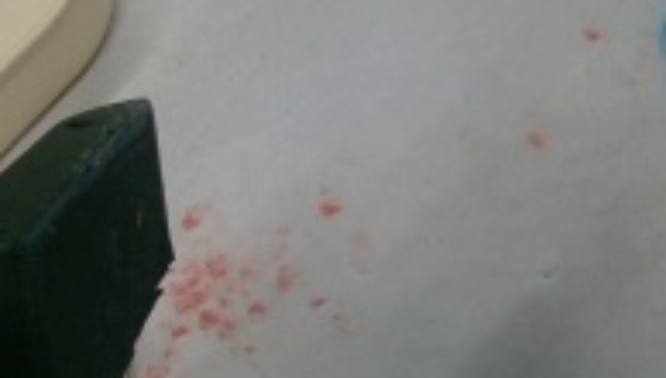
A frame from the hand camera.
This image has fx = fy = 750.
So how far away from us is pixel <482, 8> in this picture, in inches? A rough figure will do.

roughly 7in

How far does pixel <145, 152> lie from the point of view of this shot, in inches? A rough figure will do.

roughly 4in

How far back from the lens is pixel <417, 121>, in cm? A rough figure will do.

roughly 16cm

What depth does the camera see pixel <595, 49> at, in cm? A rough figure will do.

roughly 16cm

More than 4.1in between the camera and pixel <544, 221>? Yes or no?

yes

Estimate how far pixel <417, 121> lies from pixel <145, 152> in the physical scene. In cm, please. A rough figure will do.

roughly 7cm

